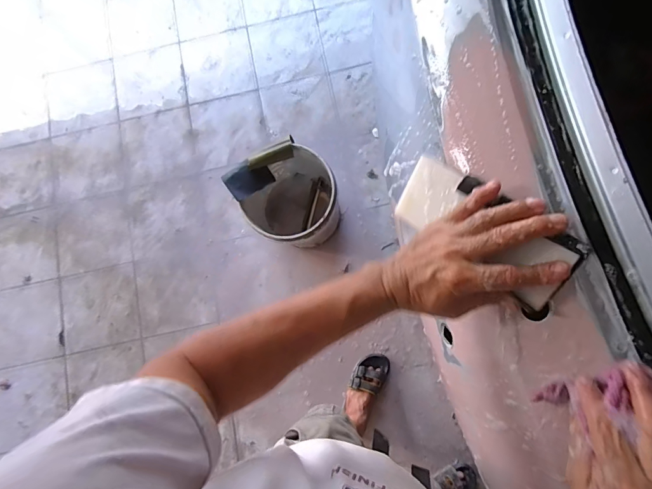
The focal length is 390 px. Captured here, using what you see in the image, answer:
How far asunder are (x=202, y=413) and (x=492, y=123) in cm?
39.3

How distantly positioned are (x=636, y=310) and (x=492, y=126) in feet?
0.716

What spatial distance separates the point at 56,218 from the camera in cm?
163.2

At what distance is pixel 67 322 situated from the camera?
1.552m

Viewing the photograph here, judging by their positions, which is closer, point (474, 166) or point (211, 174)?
point (474, 166)

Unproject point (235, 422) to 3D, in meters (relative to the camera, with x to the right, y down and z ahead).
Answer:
(-0.307, 0.611, 1.379)

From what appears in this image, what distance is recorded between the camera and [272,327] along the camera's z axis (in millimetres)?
403

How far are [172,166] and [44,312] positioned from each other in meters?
0.718

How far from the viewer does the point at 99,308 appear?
1561mm

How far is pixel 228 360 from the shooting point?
39.4cm

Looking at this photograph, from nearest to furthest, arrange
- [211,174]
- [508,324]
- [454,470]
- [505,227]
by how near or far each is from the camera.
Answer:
1. [505,227]
2. [508,324]
3. [454,470]
4. [211,174]

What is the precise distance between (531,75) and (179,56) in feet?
5.530

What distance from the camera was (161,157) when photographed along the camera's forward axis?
163.5 centimetres

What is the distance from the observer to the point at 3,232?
1652mm

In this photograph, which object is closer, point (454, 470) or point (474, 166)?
point (474, 166)

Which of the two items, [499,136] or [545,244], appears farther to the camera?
[499,136]

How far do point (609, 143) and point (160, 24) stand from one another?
1905 millimetres

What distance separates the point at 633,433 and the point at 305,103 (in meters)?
1.552

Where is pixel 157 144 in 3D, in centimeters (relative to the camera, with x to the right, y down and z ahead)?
(-67.5, -40.4, 165.0)

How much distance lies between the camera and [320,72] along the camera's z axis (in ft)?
5.335

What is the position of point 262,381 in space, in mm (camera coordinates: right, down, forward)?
(-65, 143, 415)

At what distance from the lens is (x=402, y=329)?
136.9cm

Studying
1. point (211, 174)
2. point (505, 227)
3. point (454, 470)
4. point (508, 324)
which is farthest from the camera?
point (211, 174)
